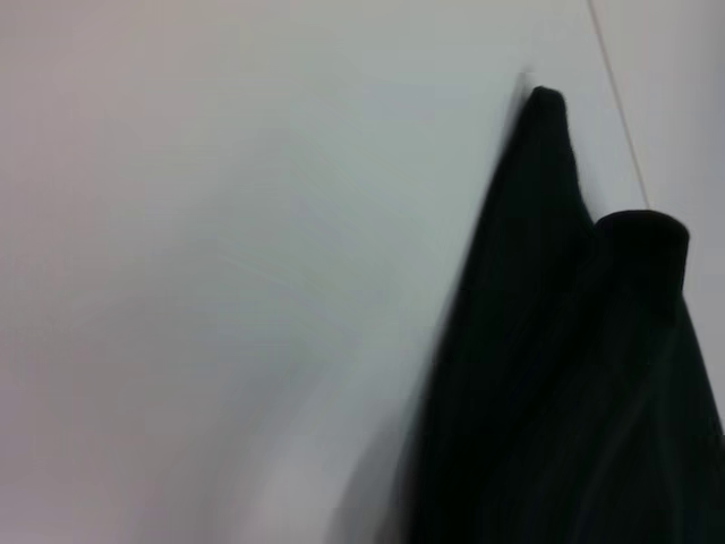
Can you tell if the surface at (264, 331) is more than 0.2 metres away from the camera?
no

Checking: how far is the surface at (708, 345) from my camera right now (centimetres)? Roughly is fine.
Its depth is about 52 centimetres.

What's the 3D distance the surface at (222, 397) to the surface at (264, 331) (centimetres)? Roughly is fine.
Around 2 centimetres.

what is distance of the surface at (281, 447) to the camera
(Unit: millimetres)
Its depth is about 163 millimetres.

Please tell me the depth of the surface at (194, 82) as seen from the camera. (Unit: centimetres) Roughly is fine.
I'd estimate 15 centimetres.

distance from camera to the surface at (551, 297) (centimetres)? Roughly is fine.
28 centimetres, roughly.

